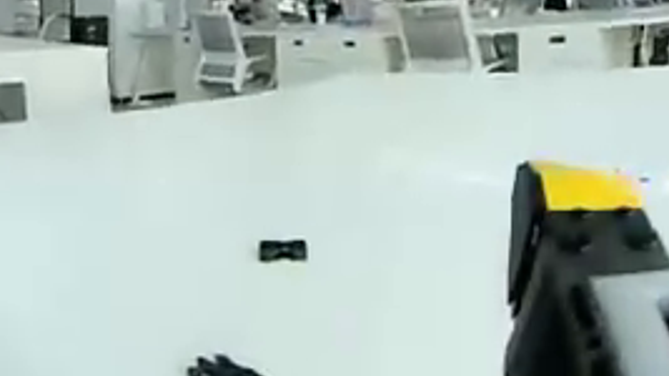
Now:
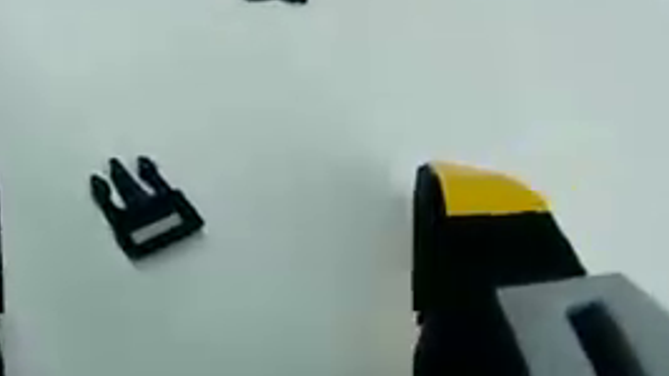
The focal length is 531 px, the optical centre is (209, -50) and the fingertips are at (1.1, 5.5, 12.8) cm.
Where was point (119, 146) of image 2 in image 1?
[195, 351]
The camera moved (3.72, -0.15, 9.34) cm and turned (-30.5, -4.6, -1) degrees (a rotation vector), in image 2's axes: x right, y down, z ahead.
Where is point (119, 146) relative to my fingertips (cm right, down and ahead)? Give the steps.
Match in image 1: (195, 351)
Lens distortion: too large to triangulate
Estimated depth: about 15.1 cm
Right of the camera: about -2.7 cm
Down from the camera: about 5.9 cm
From the fingertips = (right, down, depth) - fingertips = (-2.7, 5.9, 15.1) - (1.1, 5.5, 12.8) = (-3.8, 0.4, 2.3) cm
Would closing now pinch that exact spot? no
